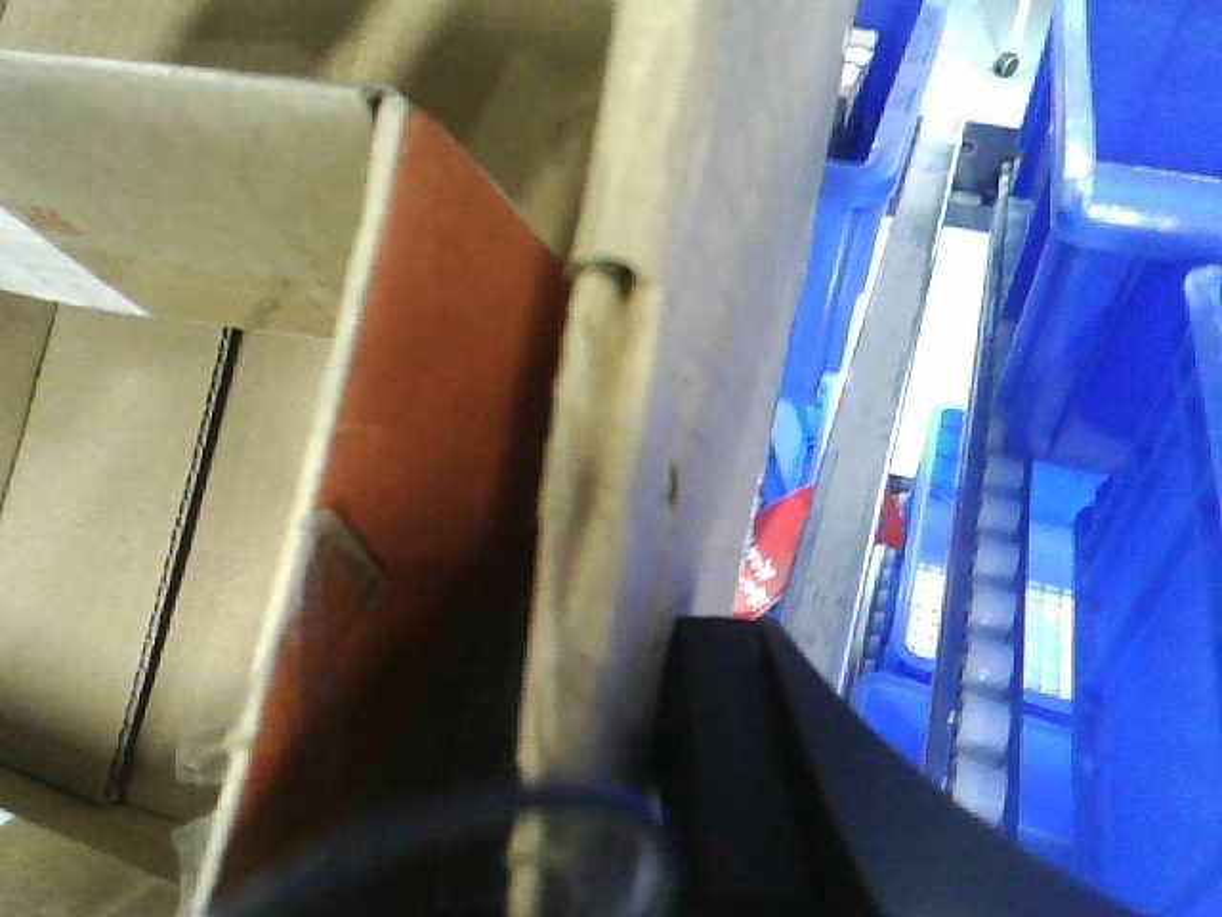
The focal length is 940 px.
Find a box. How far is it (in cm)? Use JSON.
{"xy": [329, 390], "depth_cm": 9.5}
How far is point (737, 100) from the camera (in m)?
0.11
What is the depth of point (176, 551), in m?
0.29
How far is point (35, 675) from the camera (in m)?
0.30
